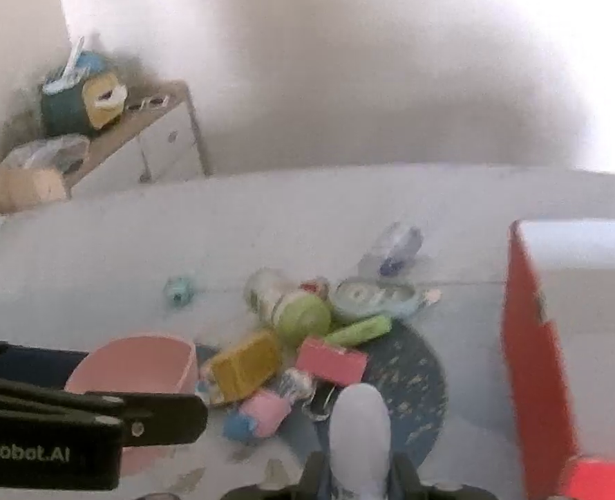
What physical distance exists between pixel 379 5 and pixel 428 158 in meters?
0.426

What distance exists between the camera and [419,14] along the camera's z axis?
1.139 m

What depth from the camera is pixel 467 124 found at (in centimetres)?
125.5

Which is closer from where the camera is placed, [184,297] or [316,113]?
[184,297]

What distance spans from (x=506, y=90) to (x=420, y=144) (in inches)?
10.57

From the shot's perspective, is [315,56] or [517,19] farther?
[315,56]

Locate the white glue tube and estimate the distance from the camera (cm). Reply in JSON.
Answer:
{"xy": [360, 460], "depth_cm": 11.4}

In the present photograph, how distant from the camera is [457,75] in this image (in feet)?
3.927

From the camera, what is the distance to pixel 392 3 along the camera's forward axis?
3.740 ft

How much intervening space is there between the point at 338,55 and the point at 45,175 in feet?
2.424

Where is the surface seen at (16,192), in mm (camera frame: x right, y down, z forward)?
(-575, -137, 905)

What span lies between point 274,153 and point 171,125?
30.1cm

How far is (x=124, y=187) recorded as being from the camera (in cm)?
105.6

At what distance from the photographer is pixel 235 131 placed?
1.392 m

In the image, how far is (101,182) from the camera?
97.3cm

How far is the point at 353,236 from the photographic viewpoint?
577 mm

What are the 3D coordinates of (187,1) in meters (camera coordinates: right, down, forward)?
(-0.322, -0.660, 1.219)

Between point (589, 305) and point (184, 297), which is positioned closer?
point (589, 305)
